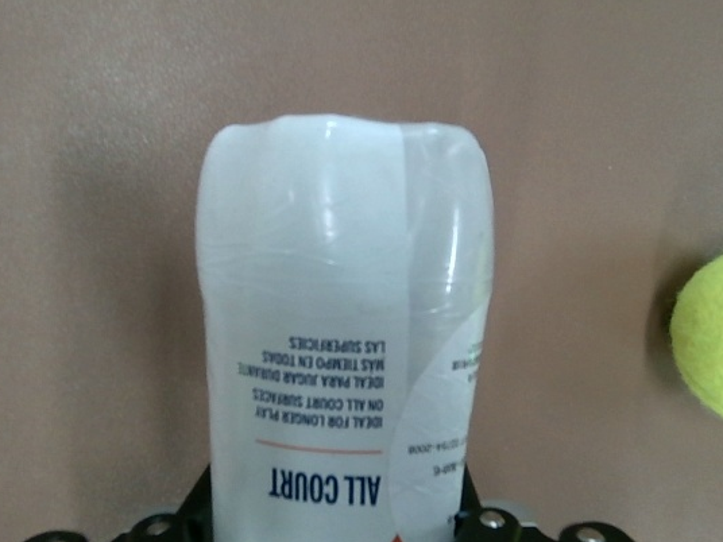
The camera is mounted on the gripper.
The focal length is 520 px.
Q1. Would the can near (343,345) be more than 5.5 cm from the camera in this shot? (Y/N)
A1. Y

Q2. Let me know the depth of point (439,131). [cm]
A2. Its depth is about 10.4 cm.

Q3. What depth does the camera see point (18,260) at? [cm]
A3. Depth: 15.0 cm.

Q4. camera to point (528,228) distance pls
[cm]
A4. It's 18.8 cm away.

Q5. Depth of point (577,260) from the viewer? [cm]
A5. Roughly 19.5 cm from the viewpoint.

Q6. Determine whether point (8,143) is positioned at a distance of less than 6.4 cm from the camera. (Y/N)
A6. N

